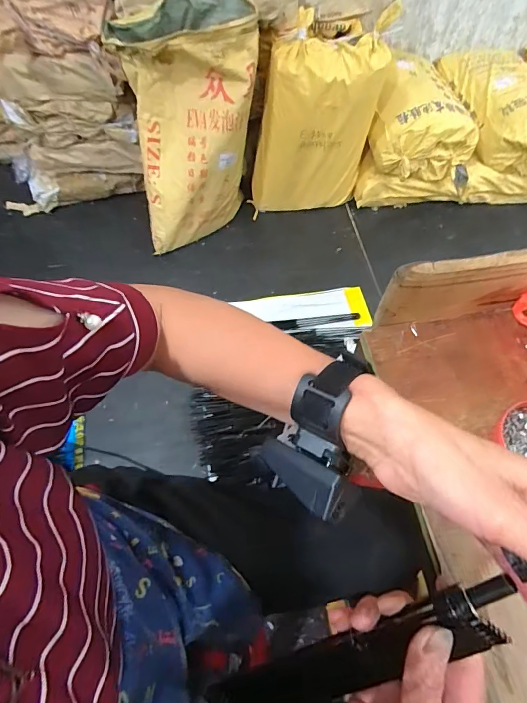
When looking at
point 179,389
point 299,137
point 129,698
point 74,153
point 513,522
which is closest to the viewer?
point 513,522

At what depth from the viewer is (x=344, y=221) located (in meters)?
1.63

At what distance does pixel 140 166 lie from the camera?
5.412ft

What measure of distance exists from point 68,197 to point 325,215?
1078mm

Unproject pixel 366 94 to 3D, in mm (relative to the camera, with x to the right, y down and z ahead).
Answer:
(327, -818, 1207)

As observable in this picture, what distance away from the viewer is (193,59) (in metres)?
1.15

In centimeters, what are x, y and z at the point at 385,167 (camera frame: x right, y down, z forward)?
(47.3, -71.2, 147.7)

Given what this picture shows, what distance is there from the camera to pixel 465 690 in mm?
218

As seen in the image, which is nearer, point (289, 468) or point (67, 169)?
point (289, 468)

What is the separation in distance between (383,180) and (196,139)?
0.75 m

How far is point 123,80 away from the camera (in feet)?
4.53

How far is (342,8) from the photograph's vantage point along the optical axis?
1.23m

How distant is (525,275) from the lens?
0.37m

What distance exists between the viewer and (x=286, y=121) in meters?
1.39

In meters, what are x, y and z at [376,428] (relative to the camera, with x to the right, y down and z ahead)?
(0.066, 0.044, 0.229)

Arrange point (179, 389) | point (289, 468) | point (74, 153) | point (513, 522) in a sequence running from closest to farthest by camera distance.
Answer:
point (513, 522) < point (289, 468) < point (179, 389) < point (74, 153)

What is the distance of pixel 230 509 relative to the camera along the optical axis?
46.6 cm

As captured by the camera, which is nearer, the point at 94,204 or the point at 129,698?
the point at 129,698

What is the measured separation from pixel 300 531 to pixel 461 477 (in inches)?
11.45

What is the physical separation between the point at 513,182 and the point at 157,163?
4.652ft

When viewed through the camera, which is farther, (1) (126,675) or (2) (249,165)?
(2) (249,165)

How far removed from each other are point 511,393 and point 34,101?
1760 mm

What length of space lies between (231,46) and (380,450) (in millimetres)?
1381
